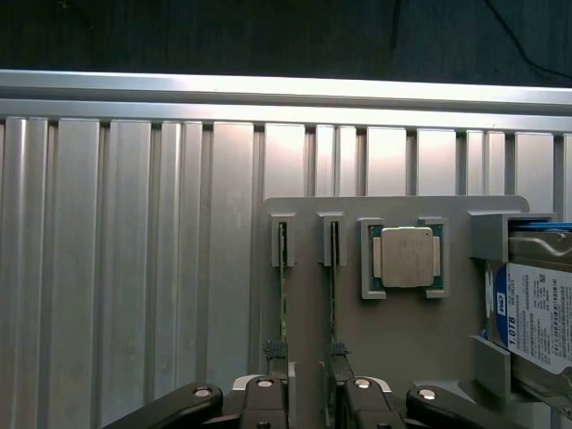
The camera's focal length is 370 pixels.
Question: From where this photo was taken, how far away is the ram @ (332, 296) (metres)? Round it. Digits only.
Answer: 0.26

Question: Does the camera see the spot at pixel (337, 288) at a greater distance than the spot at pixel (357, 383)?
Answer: yes

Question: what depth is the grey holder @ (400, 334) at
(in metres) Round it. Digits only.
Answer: 0.27

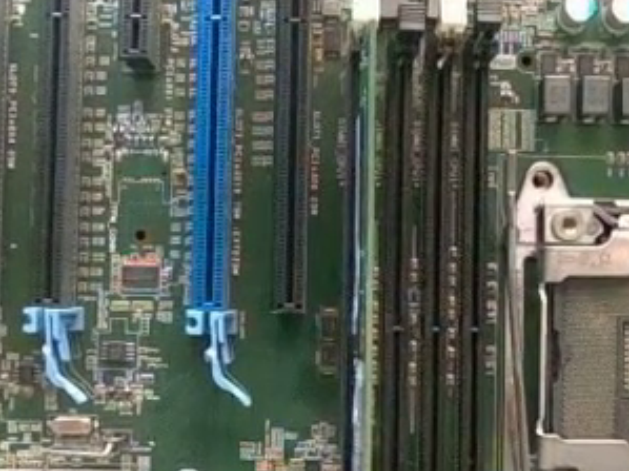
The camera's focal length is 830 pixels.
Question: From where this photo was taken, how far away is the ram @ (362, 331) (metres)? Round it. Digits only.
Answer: 0.20

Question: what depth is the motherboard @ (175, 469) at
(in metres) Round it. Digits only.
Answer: 0.22

